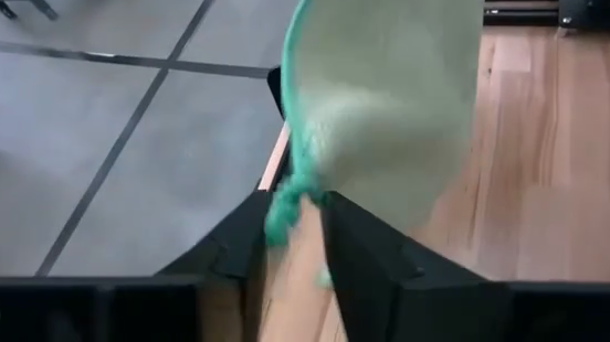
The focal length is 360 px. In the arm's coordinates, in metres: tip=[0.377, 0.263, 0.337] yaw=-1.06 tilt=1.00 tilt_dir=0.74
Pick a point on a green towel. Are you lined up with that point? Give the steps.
Green towel: pixel (380, 62)
Where the gripper would land if lowered straight down: (384, 339)
Offset right in the picture ≈ 0.034 m
Offset up in the picture ≈ 0.065 m
Picture right, in the arm's axes = (cos(yaw), sin(yaw)) = (cos(-1.06), sin(-1.06)) = (0.489, -0.872)
Picture up, in the arm's axes = (-sin(yaw), cos(yaw)) = (0.872, 0.489)
Move = offset right * picture right + offset up * picture up = 0.034 * (0.489, -0.872) + 0.065 * (0.872, 0.489) = (0.073, 0.002) m
Goal = tip + move = (0.377, 0.263) + (0.073, 0.002) = (0.450, 0.265) m
Distance to move = sqrt(0.073^2 + 0.002^2) = 0.073 m
Lined up (within 0.02 m)? 0.073 >= 0.02, so no
